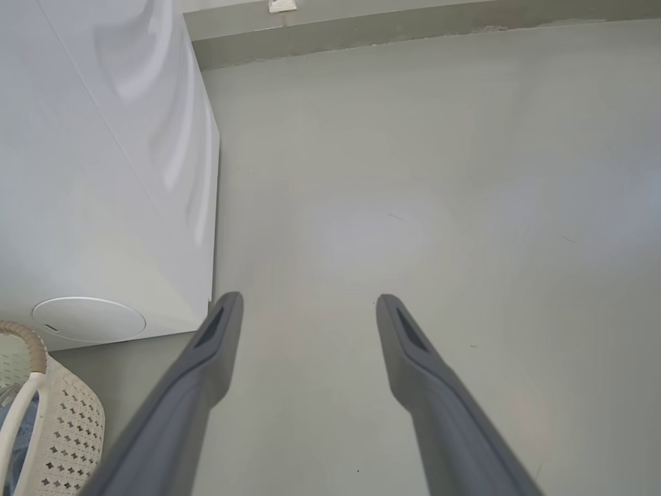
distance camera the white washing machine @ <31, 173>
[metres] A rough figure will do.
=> Maybe 0.18m.
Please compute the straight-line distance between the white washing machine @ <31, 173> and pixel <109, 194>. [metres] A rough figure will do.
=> Straight line: 0.04m.
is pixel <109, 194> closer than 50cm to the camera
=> Yes
